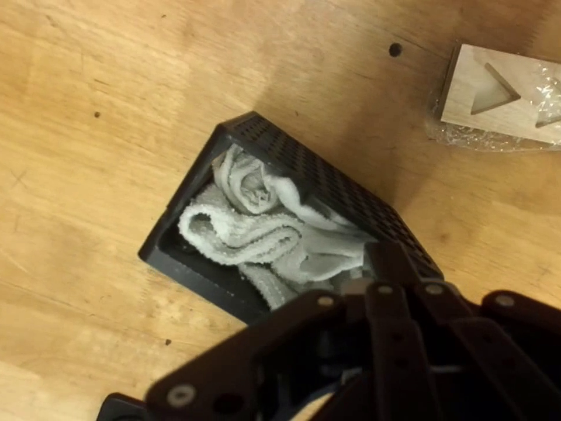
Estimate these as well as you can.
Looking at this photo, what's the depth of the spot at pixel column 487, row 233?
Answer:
The depth is 33.7 centimeters.
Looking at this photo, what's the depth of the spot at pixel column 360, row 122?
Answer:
The depth is 31.9 centimeters.
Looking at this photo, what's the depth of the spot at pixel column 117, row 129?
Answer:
The depth is 33.2 centimeters.
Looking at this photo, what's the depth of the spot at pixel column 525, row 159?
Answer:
The depth is 31.9 centimeters.
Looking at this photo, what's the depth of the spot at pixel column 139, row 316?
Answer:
The depth is 37.7 centimeters.
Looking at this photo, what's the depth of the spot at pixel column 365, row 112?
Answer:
The depth is 31.7 centimeters.
